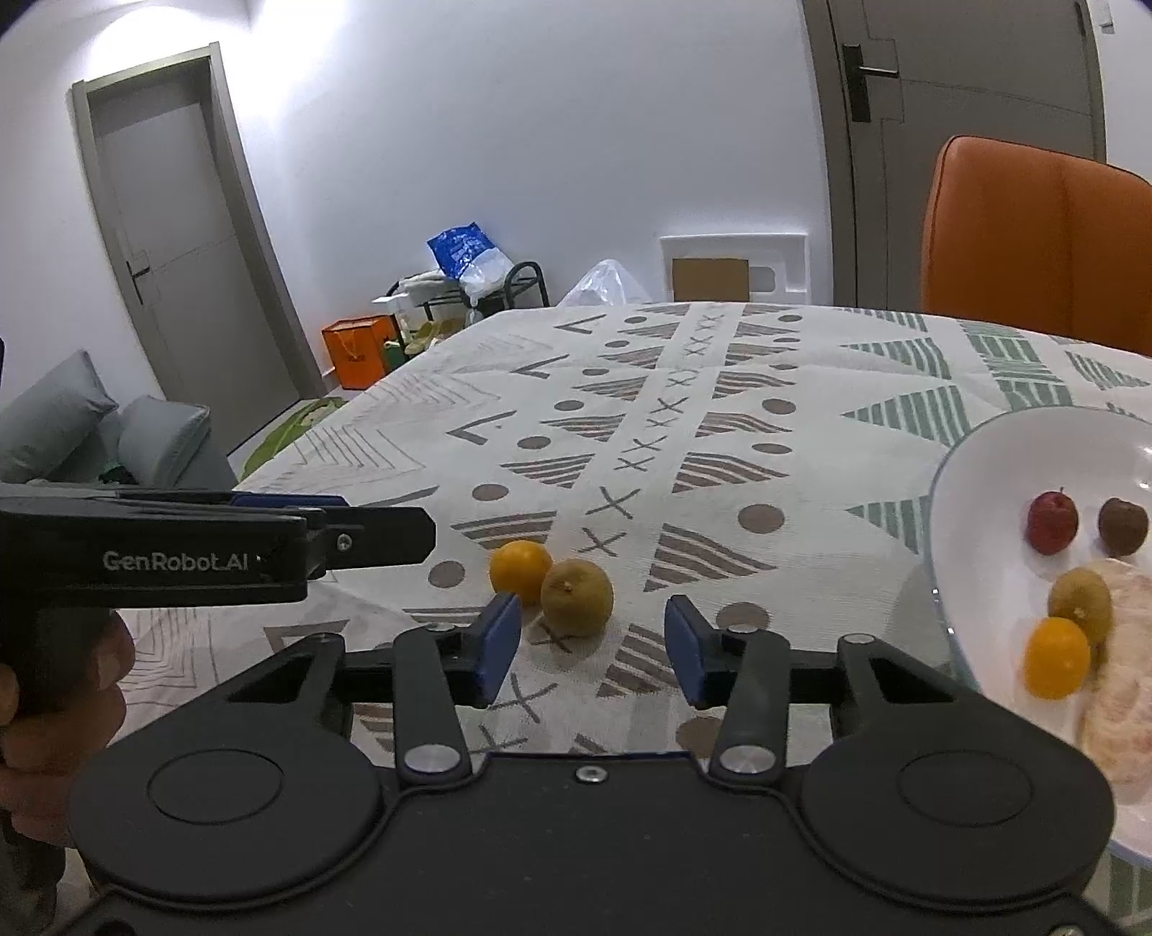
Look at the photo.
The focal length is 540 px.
Query: Say the small red fruit at (x=1050, y=524) is blown rightward. Does it drift toward the edge or the middle of the image?
Result: the edge
Query: If this image were displayed normally, would the part of the white plate at (x=993, y=583) show up on the left or right half?
Result: right
Query: Taking x as the pixel column, increasing rightward, which object would argmin over x return: the brownish-green fruit at (x=577, y=596) or the small red fruit at (x=1050, y=524)?
Result: the brownish-green fruit
